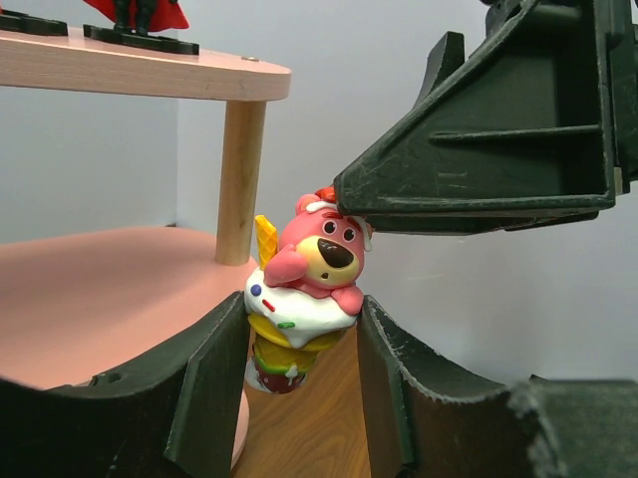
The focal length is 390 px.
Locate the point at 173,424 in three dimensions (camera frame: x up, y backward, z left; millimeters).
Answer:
(-33, -70, 28)

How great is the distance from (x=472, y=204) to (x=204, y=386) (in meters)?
0.090

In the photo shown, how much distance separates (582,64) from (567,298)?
481mm

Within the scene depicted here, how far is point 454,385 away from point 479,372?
1.987 feet

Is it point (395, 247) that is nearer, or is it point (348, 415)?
point (348, 415)

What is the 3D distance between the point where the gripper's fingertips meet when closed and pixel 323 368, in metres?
0.396

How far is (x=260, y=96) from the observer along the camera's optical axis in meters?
0.210

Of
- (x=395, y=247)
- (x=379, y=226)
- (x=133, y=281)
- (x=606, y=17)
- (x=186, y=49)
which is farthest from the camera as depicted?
(x=395, y=247)

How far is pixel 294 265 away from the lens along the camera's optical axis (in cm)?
11.7

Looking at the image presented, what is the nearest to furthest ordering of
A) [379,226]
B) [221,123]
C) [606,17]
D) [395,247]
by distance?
[606,17]
[379,226]
[395,247]
[221,123]

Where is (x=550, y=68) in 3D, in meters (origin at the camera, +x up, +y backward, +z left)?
(0.058, -0.128, -0.075)

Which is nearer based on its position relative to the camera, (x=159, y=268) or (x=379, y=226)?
(x=379, y=226)

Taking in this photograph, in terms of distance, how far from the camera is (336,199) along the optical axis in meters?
0.121

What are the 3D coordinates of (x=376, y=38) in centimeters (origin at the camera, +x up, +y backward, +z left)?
(28.4, -53.7, -7.1)

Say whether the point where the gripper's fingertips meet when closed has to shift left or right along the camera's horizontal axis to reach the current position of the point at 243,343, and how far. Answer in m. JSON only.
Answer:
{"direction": "left", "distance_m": 0.019}

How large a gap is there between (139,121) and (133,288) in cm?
51.6

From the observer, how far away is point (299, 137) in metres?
0.643

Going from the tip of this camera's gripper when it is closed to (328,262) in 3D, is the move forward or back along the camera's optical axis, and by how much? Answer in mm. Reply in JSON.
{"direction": "back", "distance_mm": 28}

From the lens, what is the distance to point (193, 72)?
0.176 metres

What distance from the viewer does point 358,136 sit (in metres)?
0.592

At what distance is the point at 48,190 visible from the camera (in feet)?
1.972

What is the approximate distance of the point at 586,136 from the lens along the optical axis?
0.118m

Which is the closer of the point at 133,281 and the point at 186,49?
the point at 186,49

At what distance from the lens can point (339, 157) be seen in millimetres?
620

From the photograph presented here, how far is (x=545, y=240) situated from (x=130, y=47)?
1.662 ft

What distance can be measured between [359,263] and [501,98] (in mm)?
71

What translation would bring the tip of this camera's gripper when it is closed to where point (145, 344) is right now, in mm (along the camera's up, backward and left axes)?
(-39, -92, 104)
